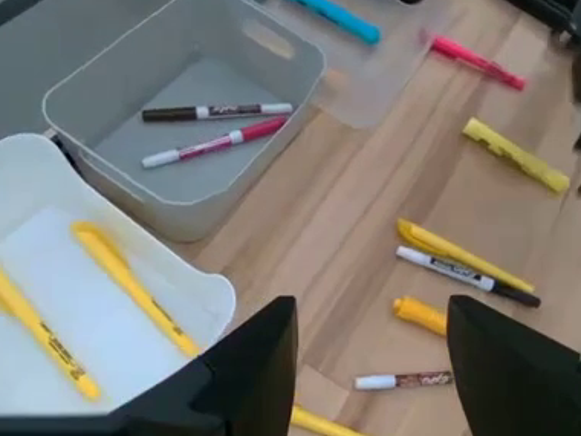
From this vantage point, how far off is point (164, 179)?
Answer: About 432 millimeters from the camera.
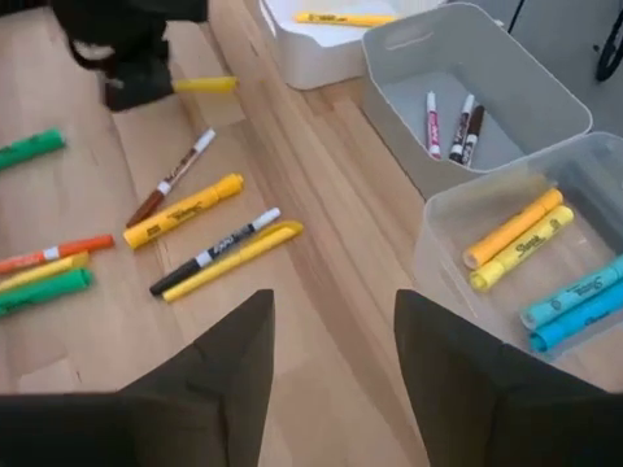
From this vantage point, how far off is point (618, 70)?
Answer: About 1732 millimeters from the camera.
